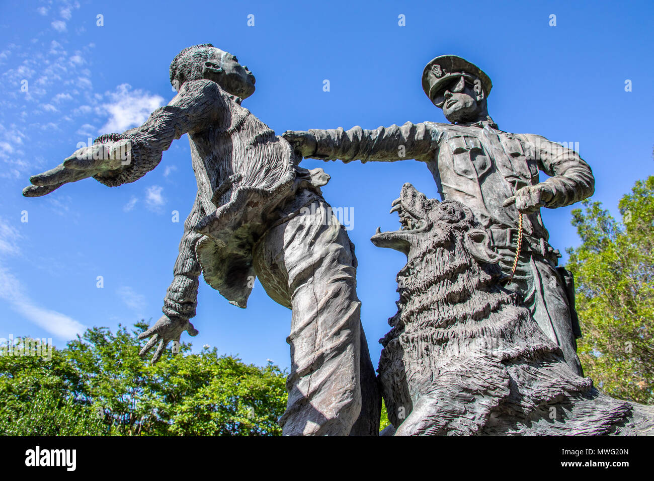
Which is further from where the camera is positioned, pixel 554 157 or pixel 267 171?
pixel 554 157

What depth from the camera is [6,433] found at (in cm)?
1231

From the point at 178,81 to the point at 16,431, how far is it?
40.0 feet

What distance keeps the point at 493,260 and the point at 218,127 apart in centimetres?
202

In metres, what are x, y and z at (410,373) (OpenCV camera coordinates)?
(0.46, 0.73, 2.84)

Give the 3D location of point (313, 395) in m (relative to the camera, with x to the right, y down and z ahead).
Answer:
(-0.07, 0.75, 2.49)

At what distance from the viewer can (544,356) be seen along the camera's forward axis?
2.72 meters

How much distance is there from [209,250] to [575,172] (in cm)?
274

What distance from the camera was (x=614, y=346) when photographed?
1281 cm

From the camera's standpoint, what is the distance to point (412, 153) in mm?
4492

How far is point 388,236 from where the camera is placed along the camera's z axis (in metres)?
3.42

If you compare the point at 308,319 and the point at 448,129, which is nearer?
the point at 308,319

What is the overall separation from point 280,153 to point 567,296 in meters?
2.15

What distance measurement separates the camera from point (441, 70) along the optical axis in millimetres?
4906

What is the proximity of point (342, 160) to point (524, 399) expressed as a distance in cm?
241

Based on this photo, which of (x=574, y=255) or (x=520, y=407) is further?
(x=574, y=255)

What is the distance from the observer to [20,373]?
16.7 metres

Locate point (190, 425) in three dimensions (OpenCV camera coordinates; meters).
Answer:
(-4.25, 5.75, 15.98)

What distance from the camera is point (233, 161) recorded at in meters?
3.37

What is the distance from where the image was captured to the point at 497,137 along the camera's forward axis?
442cm

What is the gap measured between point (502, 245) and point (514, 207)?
468 mm
